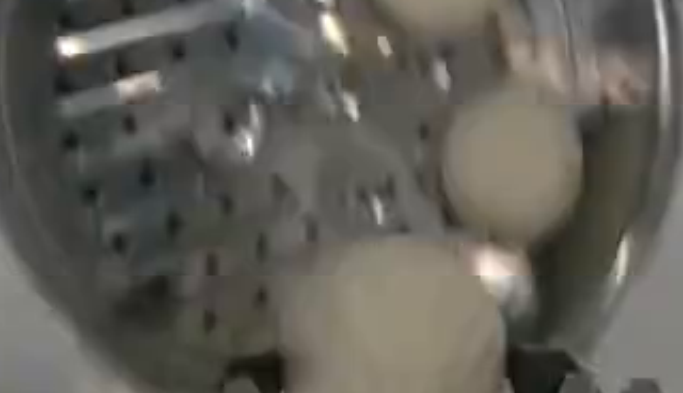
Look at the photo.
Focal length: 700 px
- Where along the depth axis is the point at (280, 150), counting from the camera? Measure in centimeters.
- about 31.9cm
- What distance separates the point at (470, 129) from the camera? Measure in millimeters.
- about 335mm
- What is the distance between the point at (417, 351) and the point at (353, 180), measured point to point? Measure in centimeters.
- about 15.1cm
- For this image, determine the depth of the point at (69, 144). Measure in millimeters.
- about 286mm
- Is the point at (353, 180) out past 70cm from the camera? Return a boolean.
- false
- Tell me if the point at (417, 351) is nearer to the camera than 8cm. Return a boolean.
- false
